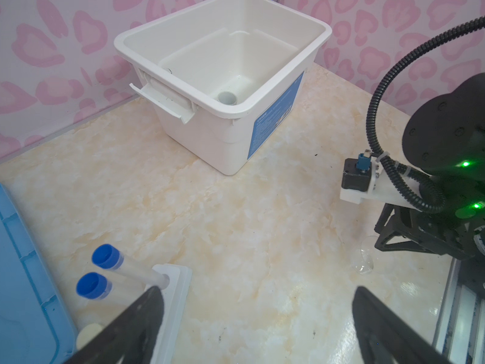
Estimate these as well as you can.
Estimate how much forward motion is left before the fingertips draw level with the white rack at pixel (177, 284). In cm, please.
11.6 centimeters
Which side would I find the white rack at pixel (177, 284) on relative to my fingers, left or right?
left
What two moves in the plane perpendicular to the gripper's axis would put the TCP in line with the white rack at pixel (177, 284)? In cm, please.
9.6 centimeters left, then 13.6 centimeters down
